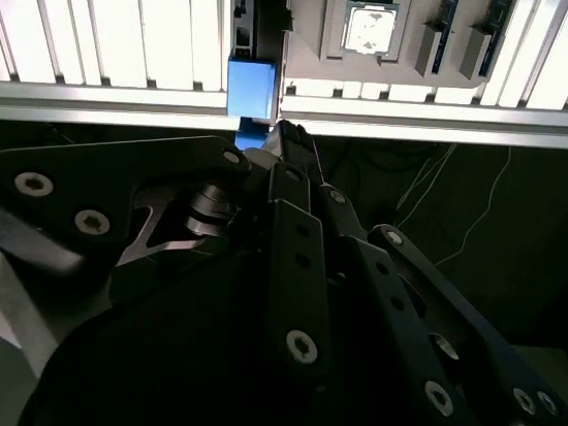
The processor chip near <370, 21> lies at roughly 11.7 in from the camera.
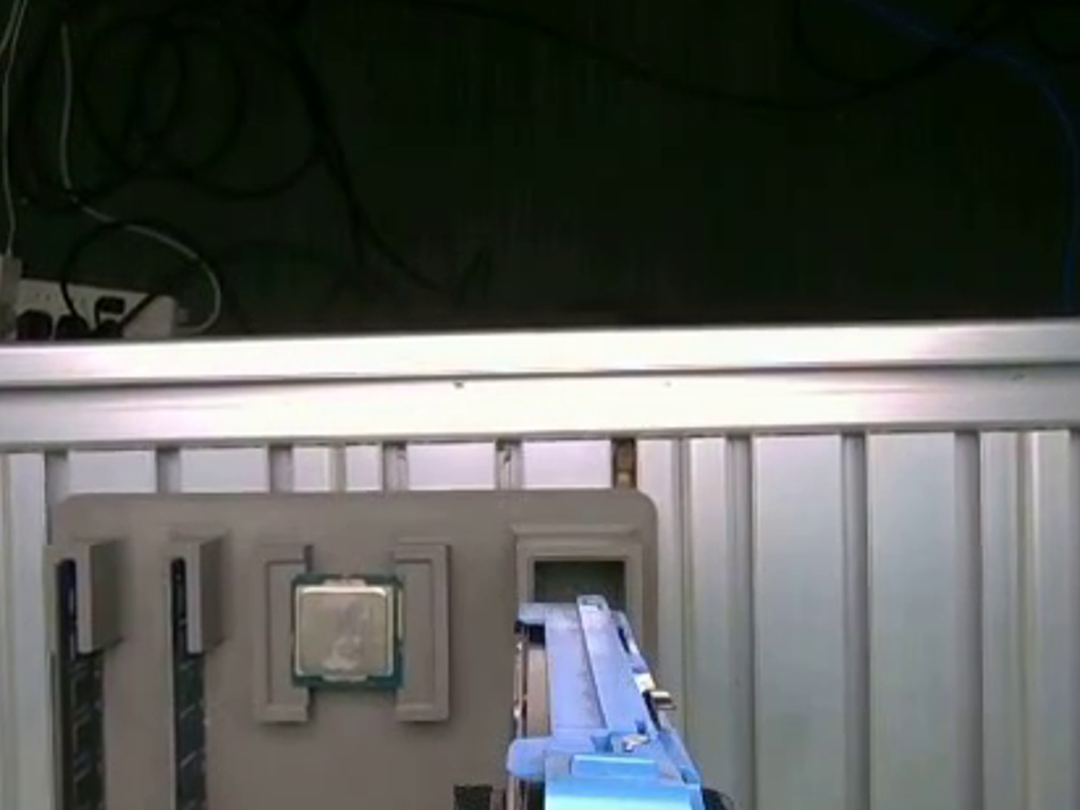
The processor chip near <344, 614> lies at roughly 13.4 in from the camera.
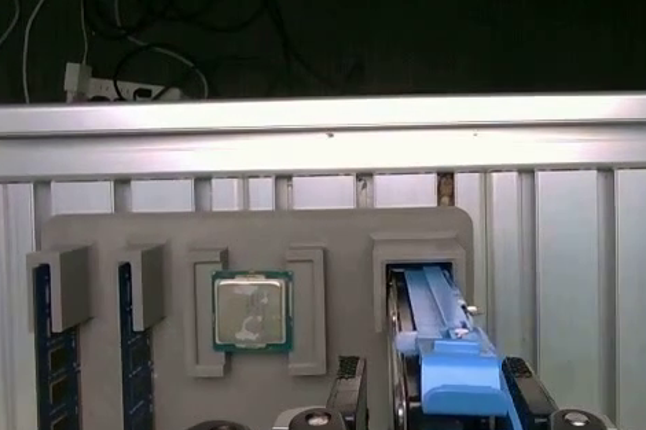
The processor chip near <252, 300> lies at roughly 9.8 in from the camera.
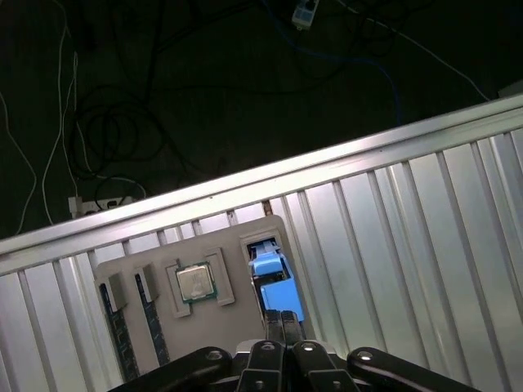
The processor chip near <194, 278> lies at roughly 13.1 in from the camera.
